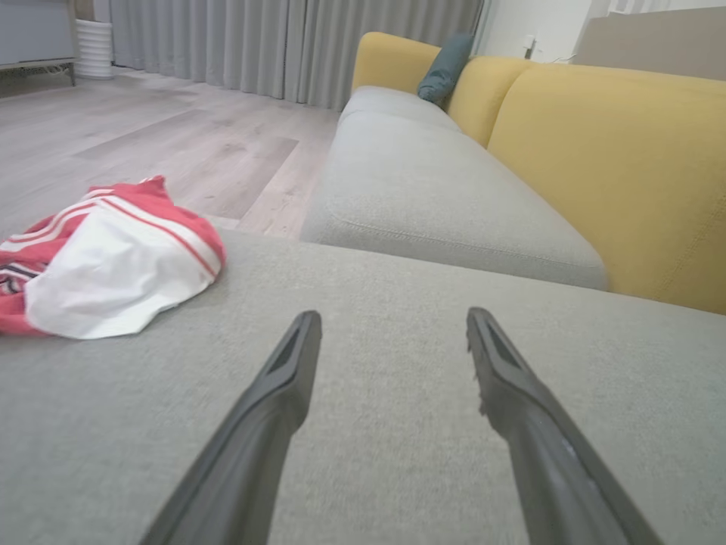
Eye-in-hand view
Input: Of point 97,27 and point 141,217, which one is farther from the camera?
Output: Point 97,27.
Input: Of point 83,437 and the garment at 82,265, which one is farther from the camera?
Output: The garment at 82,265.
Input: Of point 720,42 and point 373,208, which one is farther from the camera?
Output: Point 720,42.
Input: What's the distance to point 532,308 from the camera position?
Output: 14.7in.
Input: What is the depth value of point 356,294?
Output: 13.5in.
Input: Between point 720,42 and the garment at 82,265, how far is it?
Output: 55.6in.
